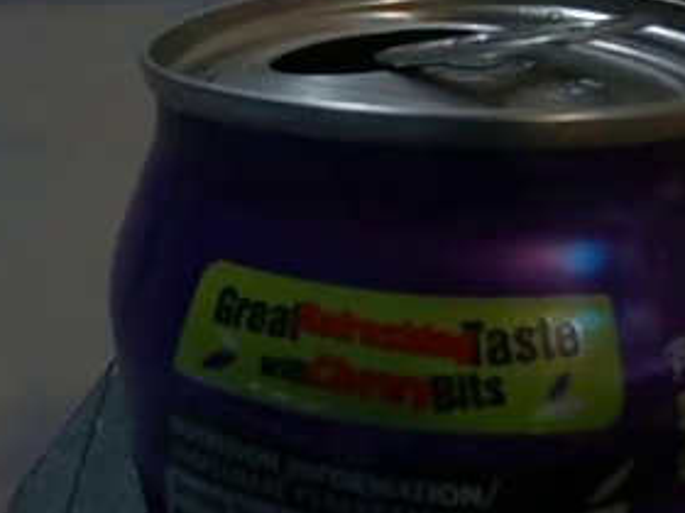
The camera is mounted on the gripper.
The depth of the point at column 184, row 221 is 6.5 cm.
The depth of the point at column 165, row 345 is 6.6 cm.
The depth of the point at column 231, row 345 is 6.3 cm.
